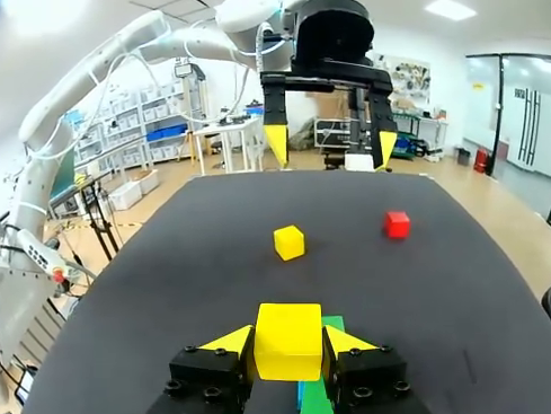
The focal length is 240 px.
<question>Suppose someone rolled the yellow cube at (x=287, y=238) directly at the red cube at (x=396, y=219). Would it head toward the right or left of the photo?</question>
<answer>right</answer>
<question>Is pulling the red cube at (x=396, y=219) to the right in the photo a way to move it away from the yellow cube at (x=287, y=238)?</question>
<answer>yes</answer>
